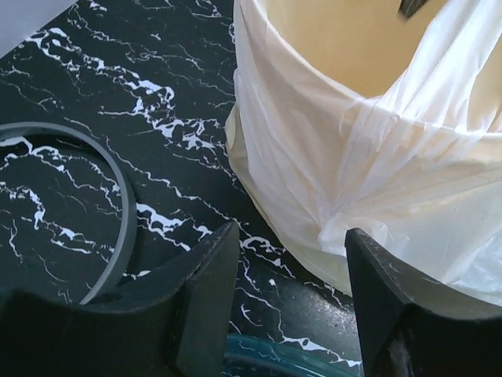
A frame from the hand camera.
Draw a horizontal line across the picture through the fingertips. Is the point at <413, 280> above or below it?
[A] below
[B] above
[A]

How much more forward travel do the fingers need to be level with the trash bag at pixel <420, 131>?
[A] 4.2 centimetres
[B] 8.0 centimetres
[A]

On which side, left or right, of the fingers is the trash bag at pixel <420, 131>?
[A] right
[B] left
[A]

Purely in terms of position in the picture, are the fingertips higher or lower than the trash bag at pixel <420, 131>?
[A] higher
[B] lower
[B]

